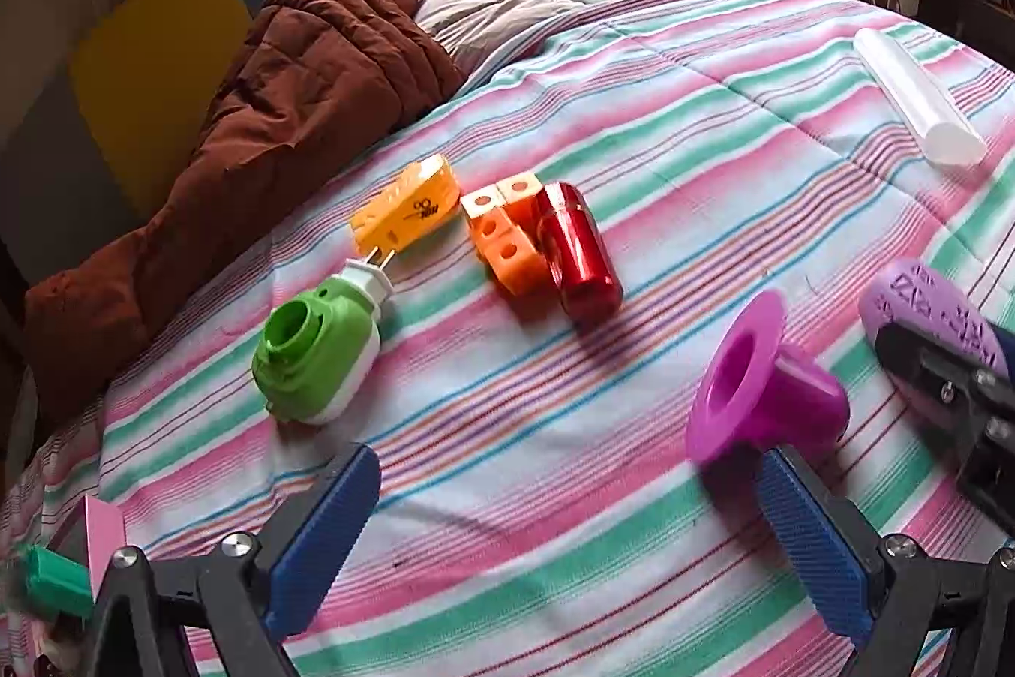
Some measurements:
From where the camera stands, is the yellow plug block or the red cylinder closer?
(A) the yellow plug block (B) the red cylinder
-> B
Tell me the distance between the red cylinder located at [578, 254] and the brown quilt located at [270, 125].
(A) 28 cm (B) 13 cm
-> A
